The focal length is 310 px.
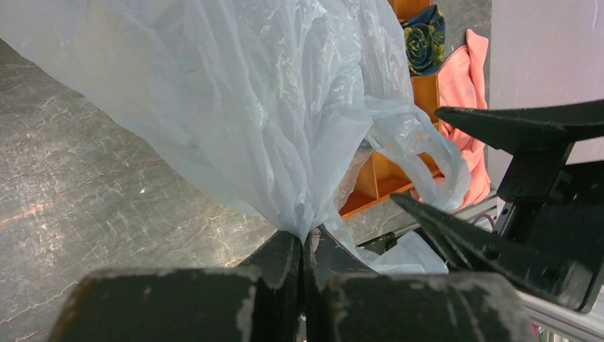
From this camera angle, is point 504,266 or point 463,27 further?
point 463,27

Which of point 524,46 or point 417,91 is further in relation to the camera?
point 524,46

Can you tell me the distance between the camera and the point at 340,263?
0.257 ft

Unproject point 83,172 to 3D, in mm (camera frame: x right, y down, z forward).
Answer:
(-220, 0, 300)

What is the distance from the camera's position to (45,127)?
0.280 meters

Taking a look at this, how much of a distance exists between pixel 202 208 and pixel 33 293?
172 mm

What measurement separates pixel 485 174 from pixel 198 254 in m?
0.543

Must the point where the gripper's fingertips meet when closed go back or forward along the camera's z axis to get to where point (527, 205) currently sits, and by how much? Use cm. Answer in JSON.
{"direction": "forward", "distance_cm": 7.5}

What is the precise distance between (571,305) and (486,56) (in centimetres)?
69.3

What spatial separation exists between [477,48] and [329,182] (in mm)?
653

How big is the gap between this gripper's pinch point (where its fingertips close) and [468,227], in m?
0.123

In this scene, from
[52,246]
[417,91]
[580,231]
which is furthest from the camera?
[417,91]

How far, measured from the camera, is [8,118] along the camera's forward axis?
0.266m

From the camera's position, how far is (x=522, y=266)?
0.173 m

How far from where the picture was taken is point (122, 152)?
0.316 m

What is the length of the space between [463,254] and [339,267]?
0.171m

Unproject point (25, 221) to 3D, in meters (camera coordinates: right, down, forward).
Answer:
(-0.259, 0.046, 0.280)

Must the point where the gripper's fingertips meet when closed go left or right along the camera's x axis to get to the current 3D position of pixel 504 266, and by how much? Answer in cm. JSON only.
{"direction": "right", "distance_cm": 11.8}

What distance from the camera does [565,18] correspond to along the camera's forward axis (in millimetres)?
598

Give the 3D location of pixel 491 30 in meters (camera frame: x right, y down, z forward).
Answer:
(0.413, -0.318, 0.682)

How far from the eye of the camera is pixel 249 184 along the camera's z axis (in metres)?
0.129

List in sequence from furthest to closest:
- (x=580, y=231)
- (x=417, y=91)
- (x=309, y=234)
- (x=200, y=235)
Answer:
(x=417, y=91) > (x=200, y=235) > (x=580, y=231) > (x=309, y=234)

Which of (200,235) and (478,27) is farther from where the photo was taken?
(478,27)

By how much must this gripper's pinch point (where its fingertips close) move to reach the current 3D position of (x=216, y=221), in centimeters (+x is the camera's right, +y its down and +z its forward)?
(-11.0, 4.2, 23.1)

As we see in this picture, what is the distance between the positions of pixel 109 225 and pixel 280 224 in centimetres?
28.2

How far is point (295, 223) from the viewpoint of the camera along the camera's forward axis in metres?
0.111

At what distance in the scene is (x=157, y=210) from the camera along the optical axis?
1.119 ft
